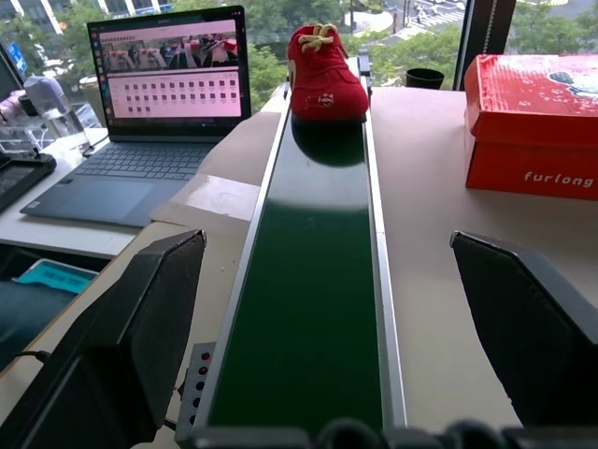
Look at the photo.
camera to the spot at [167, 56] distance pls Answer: The camera is 0.624 metres from the spot at [167, 56].
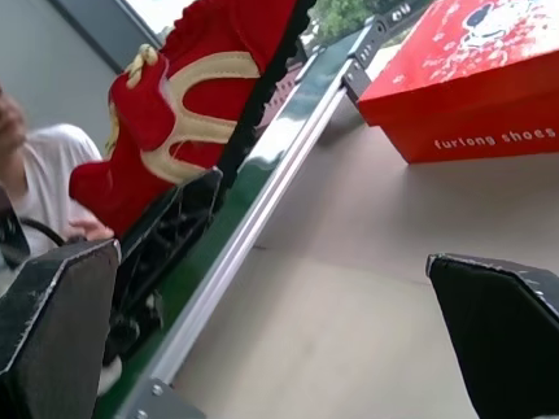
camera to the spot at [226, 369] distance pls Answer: The camera is 0.478 metres from the spot at [226, 369].
